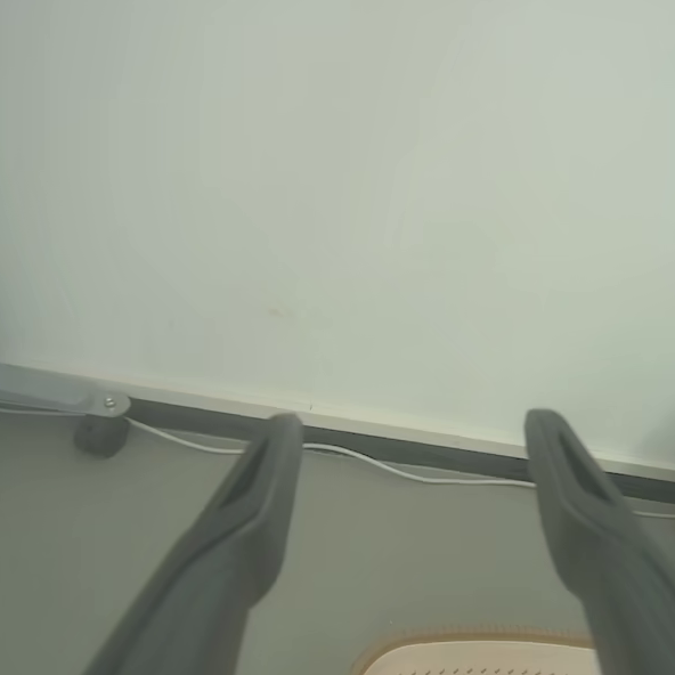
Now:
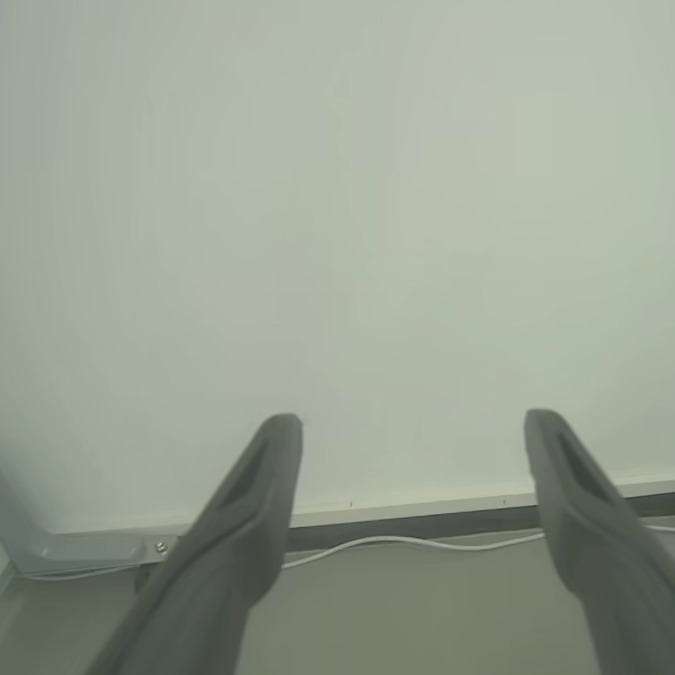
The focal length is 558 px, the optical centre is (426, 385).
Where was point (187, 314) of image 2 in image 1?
[195, 169]
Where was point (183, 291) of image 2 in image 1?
[197, 143]
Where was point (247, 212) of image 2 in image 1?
[288, 79]
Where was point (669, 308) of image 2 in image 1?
[668, 299]
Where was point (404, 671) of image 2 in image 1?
[327, 574]
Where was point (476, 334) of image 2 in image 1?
[480, 273]
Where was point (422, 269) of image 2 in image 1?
[448, 192]
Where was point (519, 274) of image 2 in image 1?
[540, 224]
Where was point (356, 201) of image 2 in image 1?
[402, 100]
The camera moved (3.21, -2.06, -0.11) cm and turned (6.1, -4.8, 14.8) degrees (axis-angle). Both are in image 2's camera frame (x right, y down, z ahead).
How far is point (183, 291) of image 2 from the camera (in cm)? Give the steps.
In image 1: (197, 143)
Lens distortion: small
Without the rotation = (197, 143) rotated by (-6.1, 4.8, -14.8) degrees = (213, 272)
Shift in x = 213 - 183 = 30 px
Pixels from centre = 213 - 426 = -213 px
Depth = (focal length * move right - pixels from centre * move ahead) / shift = (558 * 3.21 - (-213) * (-0.11)) / 30 = (1791.18 - 23.43) / 30 = 1767.75 / 30 = 58.9 cm
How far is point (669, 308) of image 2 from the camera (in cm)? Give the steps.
In image 1: (668, 299)
Lens distortion: small
Without the rotation = (668, 299) rotated by (-6.1, 4.8, -14.8) degrees = (697, 290)
Shift in x = 697 - 669 = 28 px
Pixels from centre = 697 - 426 = 271 px
Depth = (focal length * move right - pixels from centre * move ahead) / shift = (558 * 3.21 - 271 * (-0.11)) / 28 = (1791.18 - (-29.81)) / 28 = 1820.99 / 28 = 65.0 cm
